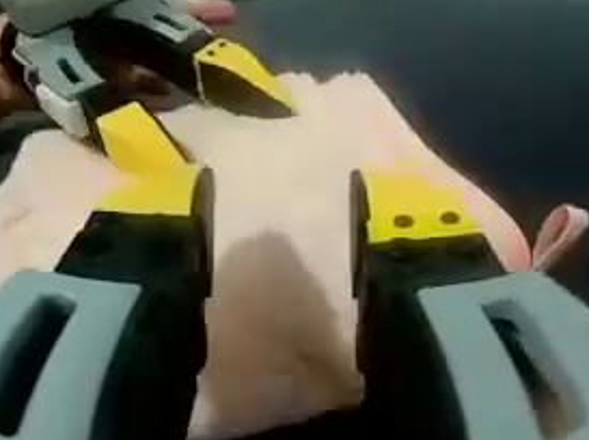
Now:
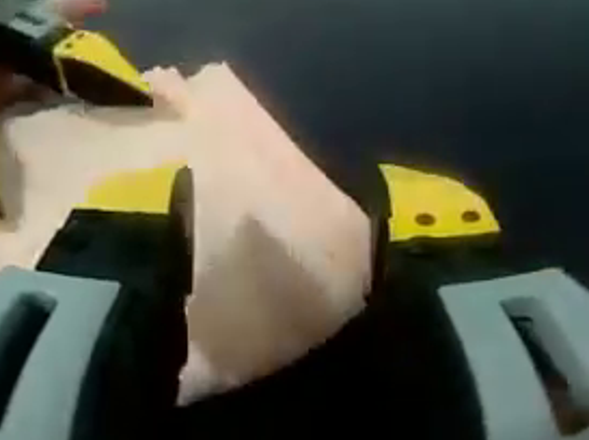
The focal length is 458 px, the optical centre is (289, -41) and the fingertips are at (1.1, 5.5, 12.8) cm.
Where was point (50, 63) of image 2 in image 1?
[190, 66]
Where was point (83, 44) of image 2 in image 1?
[224, 51]
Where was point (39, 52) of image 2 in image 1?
[182, 55]
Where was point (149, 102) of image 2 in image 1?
[284, 108]
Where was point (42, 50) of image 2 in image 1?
[184, 54]
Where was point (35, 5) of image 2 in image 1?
[168, 8]
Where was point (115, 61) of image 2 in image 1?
[251, 67]
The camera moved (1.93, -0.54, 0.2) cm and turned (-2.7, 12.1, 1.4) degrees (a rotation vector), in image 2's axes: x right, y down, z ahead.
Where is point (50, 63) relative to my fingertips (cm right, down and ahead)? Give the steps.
Match in image 1: (190, 66)
Lens distortion: too large to triangulate
Depth ≈ 20.4 cm
Right of the camera ≈ -12.0 cm
Down from the camera ≈ 5.2 cm
From the fingertips = (right, down, depth) − fingertips = (-12.0, 5.2, 20.4) − (1.1, 5.5, 12.8) = (-13.1, -0.3, 7.6) cm
Between the fingers? no
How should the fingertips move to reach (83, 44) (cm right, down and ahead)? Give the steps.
Match in image 1: (224, 51)
Lens distortion: too large to triangulate
Depth ≈ 20.8 cm
Right of the camera ≈ -10.2 cm
Down from the camera ≈ 4.2 cm
From the fingertips = (right, down, depth) − fingertips = (-10.2, 4.2, 20.8) − (1.1, 5.5, 12.8) = (-11.3, -1.3, 8.0) cm
Between the fingers? no
